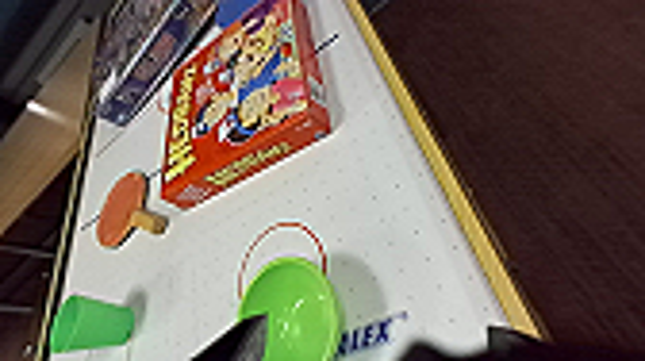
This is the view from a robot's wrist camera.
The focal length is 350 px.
What's the distance to the red game box located at 243,101 from the camera position?
Answer:
46.1 centimetres
Distance of the green bowl located at 289,309 from the lens?
Answer:
35.0 centimetres
From this vantage point, how far off is the white gaming table located at 405,220?
Answer:
32.4 centimetres
Report the point-to-point distance between the white gaming table located at 405,220 and the red game box located at 243,101.
Answer:
26.9 centimetres
Is the spot at 59,328 nearer than 80 centimetres to the camera or not? True or false?
Answer:
true
